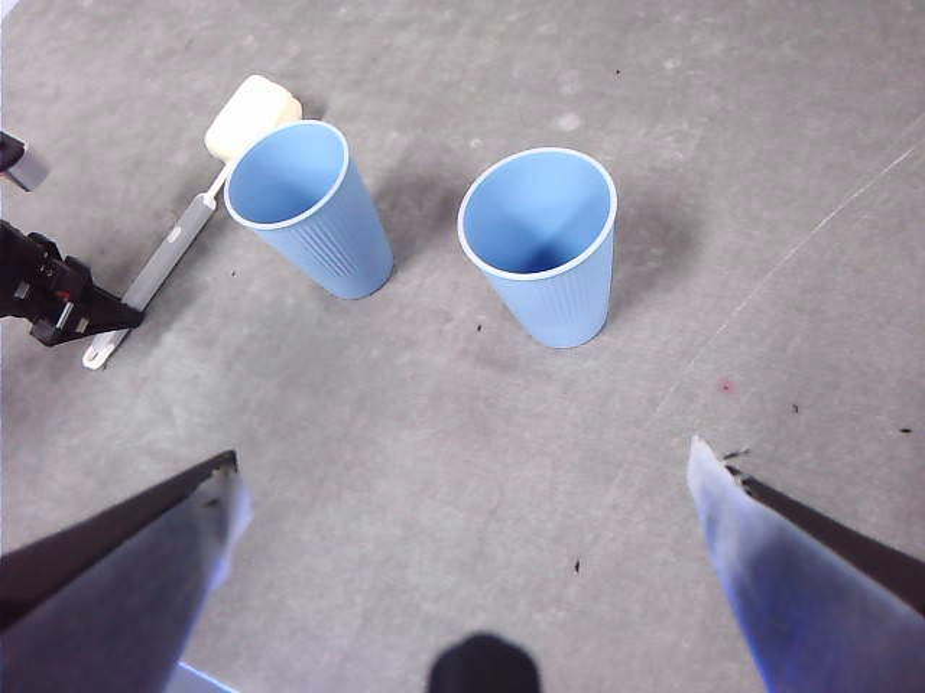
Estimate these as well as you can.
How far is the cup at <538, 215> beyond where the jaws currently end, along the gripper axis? Roughly 28 centimeters.
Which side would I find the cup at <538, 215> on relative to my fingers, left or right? Right.
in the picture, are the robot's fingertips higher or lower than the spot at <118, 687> Higher.
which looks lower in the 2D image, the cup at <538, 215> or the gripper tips The gripper tips.
